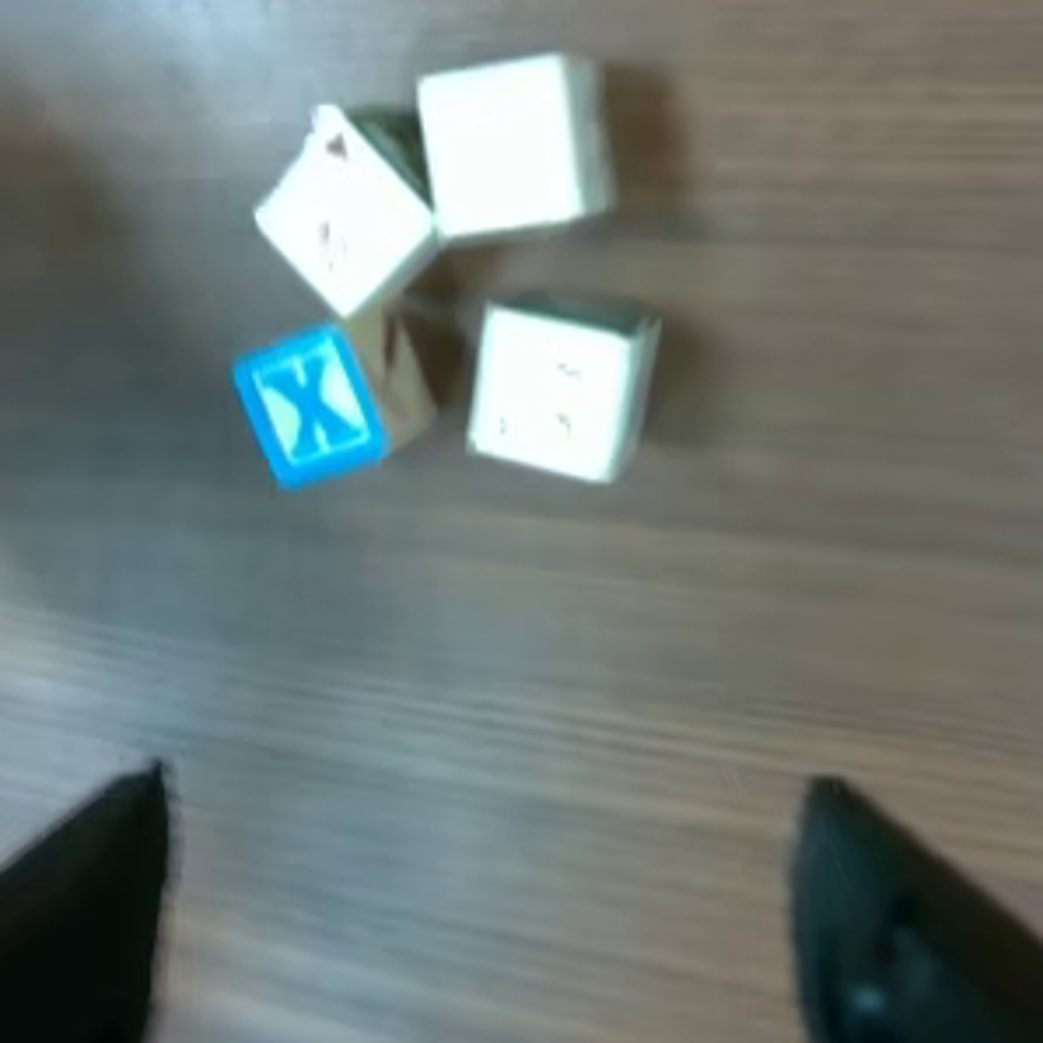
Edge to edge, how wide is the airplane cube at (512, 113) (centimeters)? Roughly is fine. ~3 cm.
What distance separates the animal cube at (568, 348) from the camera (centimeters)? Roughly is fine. ~22 cm.
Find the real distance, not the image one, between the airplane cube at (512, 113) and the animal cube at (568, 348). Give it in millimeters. ~45 mm.
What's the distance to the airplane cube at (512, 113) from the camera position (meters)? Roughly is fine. ~0.21 m.
